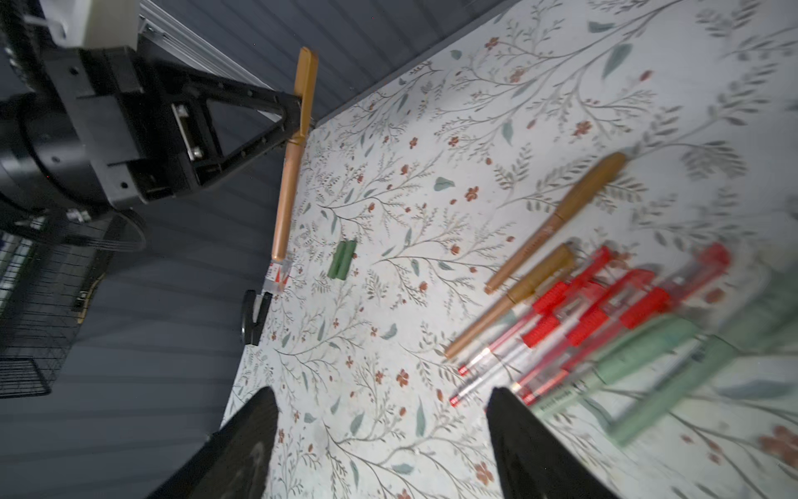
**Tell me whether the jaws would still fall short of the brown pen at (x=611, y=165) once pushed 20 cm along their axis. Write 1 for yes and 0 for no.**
0

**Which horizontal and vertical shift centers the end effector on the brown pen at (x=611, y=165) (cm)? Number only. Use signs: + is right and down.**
[+16.8, -4.4]

